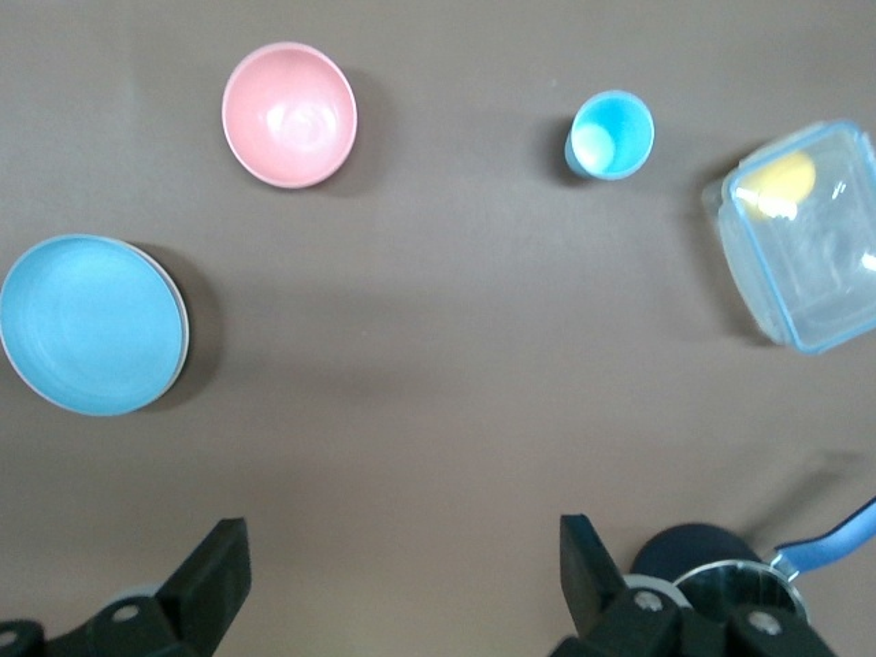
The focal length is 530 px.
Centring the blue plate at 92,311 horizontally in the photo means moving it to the right.
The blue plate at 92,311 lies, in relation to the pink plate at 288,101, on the left side of it in the image.
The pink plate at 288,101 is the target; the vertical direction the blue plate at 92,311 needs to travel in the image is up.
